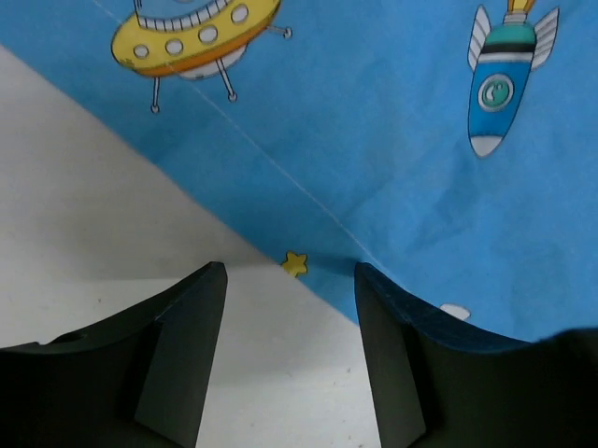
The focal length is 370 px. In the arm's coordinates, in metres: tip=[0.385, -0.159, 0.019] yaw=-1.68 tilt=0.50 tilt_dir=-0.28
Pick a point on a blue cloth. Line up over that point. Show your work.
Blue cloth: at (358, 149)
Going straight down, the gripper lands at: (286, 265)
Error right in the picture ≈ 0.027 m
Error up in the picture ≈ 0.047 m
Picture right, in the arm's axes = (cos(yaw), sin(yaw)) = (cos(-1.68), sin(-1.68)) = (-0.109, -0.994)
Picture up, in the arm's axes = (-sin(yaw), cos(yaw)) = (0.994, -0.109)
Move = error right × picture right + error up × picture up = 0.027 × (-0.109, -0.994) + 0.047 × (0.994, -0.109) = (0.044, -0.032) m
New position = tip + move = (0.385, -0.159) + (0.044, -0.032) = (0.429, -0.191) m
Distance to move = √(0.044² + (-0.032)²) = 0.054 m
Lined up already (within 0.02 m)? 0.054 ≥ 0.02, so no
